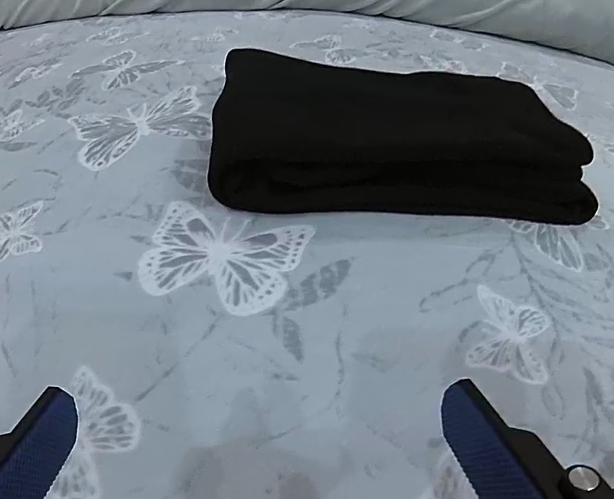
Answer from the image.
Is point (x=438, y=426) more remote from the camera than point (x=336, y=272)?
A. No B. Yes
A. No
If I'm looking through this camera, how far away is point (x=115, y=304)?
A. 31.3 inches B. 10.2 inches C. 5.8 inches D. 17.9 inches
B. 10.2 inches
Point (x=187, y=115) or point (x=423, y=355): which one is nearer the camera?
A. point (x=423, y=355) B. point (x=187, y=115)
A. point (x=423, y=355)
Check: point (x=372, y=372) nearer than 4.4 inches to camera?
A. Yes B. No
B. No
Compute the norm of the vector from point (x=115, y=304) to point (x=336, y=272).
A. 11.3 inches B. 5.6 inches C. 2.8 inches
B. 5.6 inches
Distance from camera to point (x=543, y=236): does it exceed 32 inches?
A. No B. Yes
A. No
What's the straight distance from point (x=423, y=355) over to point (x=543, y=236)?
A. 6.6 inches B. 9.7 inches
A. 6.6 inches
